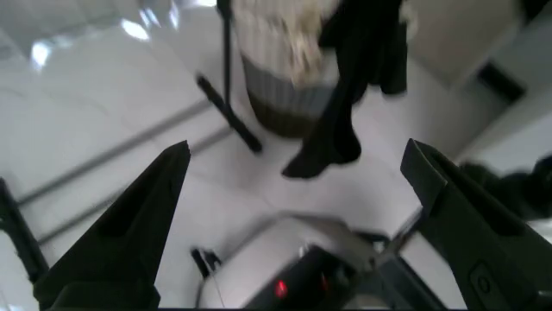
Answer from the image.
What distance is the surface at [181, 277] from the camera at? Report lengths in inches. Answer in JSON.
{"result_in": 31.5}
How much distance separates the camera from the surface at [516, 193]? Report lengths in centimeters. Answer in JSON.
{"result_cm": 41.7}
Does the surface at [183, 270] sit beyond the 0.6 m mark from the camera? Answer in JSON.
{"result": true}
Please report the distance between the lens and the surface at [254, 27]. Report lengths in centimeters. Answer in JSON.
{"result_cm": 68.6}
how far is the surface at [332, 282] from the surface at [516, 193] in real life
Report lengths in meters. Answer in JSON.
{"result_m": 0.454}
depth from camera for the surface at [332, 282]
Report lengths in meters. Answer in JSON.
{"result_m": 0.714}
